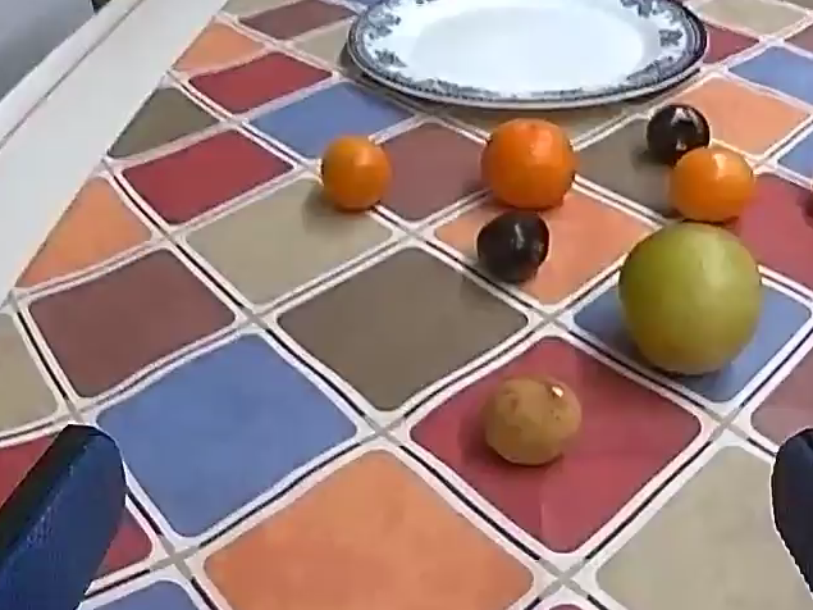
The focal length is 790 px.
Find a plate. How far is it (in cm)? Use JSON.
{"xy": [503, 35], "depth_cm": 49.2}
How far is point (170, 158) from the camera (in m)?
0.392
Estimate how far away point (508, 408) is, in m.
0.219
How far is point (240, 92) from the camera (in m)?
0.448
